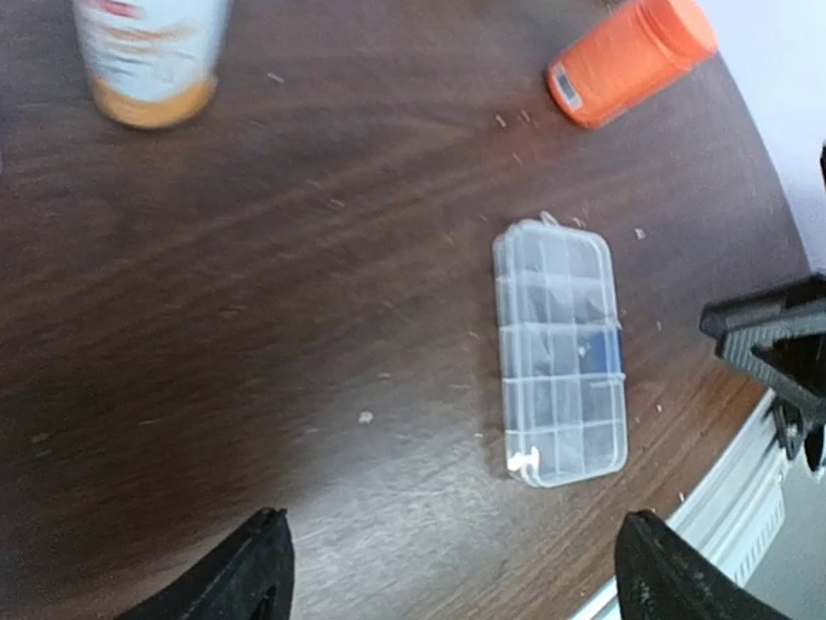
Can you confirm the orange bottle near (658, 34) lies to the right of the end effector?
yes
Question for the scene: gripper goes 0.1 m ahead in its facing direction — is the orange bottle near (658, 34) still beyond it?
yes
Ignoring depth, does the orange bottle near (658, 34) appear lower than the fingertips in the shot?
no
